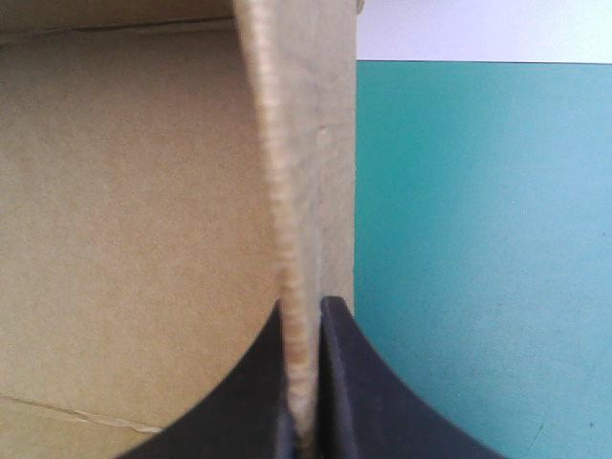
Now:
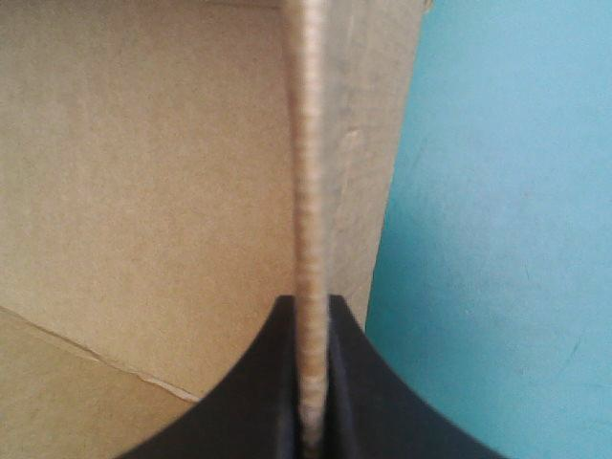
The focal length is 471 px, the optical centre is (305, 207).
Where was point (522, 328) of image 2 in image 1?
[500, 410]
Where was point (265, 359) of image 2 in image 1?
on the gripper
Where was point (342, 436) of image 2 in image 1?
on the gripper
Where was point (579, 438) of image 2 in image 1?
out of view
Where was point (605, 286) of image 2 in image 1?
[562, 378]
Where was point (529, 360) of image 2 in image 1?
[505, 436]
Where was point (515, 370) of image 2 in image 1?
[495, 444]
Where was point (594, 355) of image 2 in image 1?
[555, 432]
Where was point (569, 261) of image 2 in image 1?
[534, 358]
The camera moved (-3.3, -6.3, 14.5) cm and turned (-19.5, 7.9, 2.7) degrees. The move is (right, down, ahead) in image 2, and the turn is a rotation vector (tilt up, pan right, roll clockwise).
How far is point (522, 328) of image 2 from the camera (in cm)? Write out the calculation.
Match in image 1: (500, 410)
Lens distortion: small
Corrected for the turn = (500, 410) rotated by (19.5, -7.9, -2.7) degrees = (420, 227)
Shift in x = 420 − 522 = -102 px
Pixels from centre = 420 − 305 = 115 px
Depth = (focal length × move right − pixels from centre × move ahead) ÷ shift = (471 × (-3.3) − 115 × 14.5) ÷ (-102) = (-1554.3 − 1667.5) ÷ (-102) = -3221.8 ÷ (-102) = 31.6 cm
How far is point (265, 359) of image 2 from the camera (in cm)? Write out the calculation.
Match in image 1: it moves with the camera, so can't triangulate
Depth ≈ 8.7 cm
